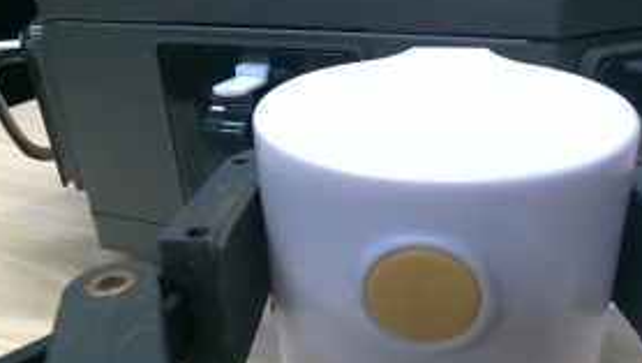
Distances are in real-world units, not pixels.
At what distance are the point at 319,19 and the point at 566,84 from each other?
12.8 centimetres

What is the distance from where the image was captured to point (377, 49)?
187mm

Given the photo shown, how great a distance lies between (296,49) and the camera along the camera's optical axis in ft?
0.663

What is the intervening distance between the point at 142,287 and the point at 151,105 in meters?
0.197

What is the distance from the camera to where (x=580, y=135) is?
66 mm

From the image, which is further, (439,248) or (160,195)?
(160,195)

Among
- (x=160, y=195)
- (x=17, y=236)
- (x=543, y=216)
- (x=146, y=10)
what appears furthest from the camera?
(x=17, y=236)

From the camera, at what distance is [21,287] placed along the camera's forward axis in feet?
1.030

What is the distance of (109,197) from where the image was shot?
0.968ft

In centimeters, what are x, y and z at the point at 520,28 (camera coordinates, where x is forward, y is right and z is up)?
(16.2, 6.8, 5.2)

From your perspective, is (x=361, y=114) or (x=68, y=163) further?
(x=68, y=163)

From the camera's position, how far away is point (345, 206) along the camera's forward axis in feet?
0.215

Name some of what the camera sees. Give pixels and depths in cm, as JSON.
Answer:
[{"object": "white-capped jar", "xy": [444, 255], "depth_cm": 6.2}]

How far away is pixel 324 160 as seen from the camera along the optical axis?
2.58 inches

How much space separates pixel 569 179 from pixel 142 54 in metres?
0.219

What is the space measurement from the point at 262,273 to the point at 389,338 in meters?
0.028

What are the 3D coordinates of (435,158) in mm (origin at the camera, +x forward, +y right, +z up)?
(62, 14, 3)

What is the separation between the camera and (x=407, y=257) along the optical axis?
6.4 centimetres
